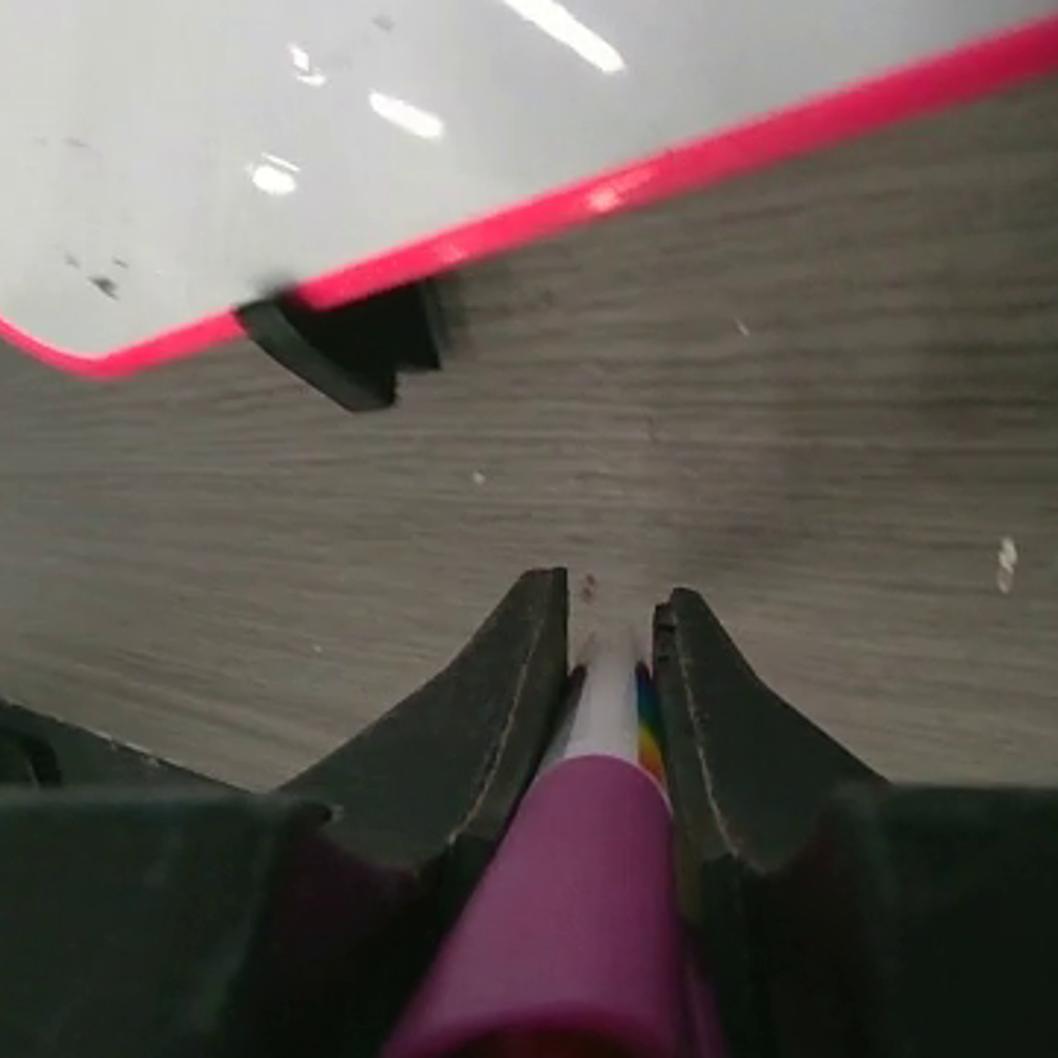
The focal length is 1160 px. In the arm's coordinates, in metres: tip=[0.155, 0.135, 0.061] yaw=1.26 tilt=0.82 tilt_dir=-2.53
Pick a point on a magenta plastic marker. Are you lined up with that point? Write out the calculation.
Magenta plastic marker: pixel (545, 1050)
Spot straight below the gripper: (813, 480)
Gap right in the image: about 0.055 m (as if seen from straight overhead; perspective puts the point's pixel left of the landing spot)
Gap up in the image: about 0.027 m (as if seen from straight overhead; perspective puts the point's pixel below the landing spot)
Image right, in the arm's axes = (cos(yaw), sin(yaw)) = (cos(1.26), sin(1.26)) = (0.306, 0.952)
Image up, in the arm's axes = (-sin(yaw), cos(yaw)) = (-0.952, 0.306)
Move = gap right * image right + gap up * image up = 0.055 * (0.306, 0.952) + 0.027 * (-0.952, 0.306) = (-0.009, 0.061) m
Goal = tip + move = (0.155, 0.135) + (-0.009, 0.061) = (0.146, 0.196) m
Length of the move = sqrt((-0.009)^2 + 0.061^2) = 0.062 m
Lined up (within 0.02 m)? 0.062 >= 0.02, so no
